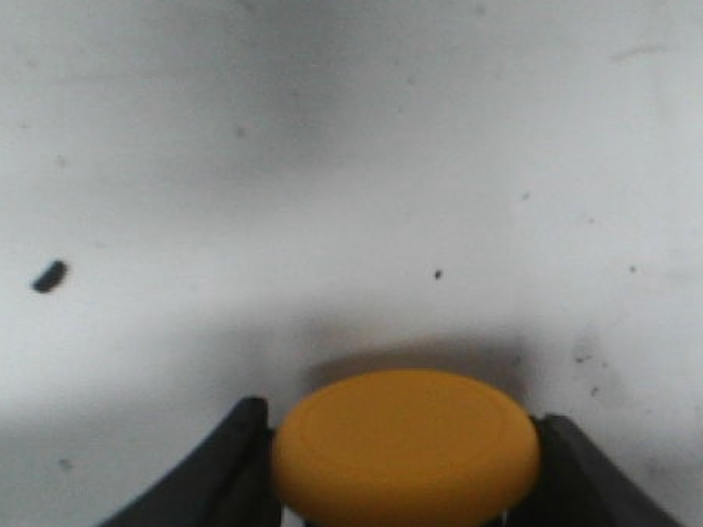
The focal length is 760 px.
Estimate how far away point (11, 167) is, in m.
0.114
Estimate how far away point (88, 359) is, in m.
0.123
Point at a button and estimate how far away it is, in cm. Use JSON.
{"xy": [396, 461], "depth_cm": 10.1}
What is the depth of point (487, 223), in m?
0.127
